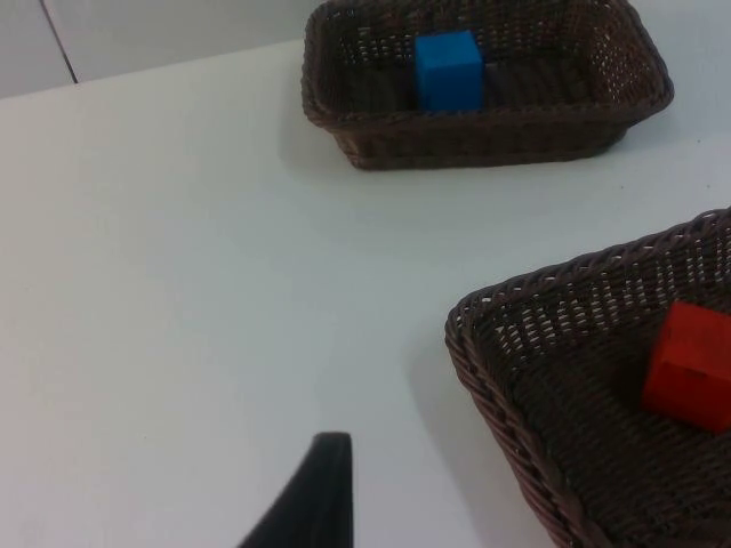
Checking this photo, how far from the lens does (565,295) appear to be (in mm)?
449

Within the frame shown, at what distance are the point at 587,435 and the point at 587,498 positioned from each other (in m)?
0.040

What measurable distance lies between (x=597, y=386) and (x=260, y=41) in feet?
1.676

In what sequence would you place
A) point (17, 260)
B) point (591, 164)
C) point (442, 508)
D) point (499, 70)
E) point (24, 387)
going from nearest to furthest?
1. point (442, 508)
2. point (24, 387)
3. point (17, 260)
4. point (591, 164)
5. point (499, 70)

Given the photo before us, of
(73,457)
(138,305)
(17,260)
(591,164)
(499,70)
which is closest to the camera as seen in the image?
(73,457)

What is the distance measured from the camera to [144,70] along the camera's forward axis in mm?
729

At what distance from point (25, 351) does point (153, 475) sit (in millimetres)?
147

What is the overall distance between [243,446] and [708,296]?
1.073ft

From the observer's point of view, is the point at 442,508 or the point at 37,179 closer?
the point at 442,508

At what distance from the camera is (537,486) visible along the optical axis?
0.094 metres

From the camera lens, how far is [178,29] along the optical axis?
709mm

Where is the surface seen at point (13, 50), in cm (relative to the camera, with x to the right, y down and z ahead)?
(-34.3, -22.7, 67.8)

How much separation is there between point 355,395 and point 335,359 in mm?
33

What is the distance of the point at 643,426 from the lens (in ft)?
1.406

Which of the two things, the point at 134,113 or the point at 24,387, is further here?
the point at 134,113

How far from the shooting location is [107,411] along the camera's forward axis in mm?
463

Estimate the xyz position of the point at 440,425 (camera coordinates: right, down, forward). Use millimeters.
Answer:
(45, 88, 445)

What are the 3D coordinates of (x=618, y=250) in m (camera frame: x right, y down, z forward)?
(0.161, -0.024, 0.456)

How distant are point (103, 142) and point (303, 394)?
0.345 metres

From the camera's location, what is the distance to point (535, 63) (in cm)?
67.8

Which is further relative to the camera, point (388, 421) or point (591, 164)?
point (591, 164)

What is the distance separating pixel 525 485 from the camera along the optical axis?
94 millimetres

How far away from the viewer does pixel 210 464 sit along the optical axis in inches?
17.13
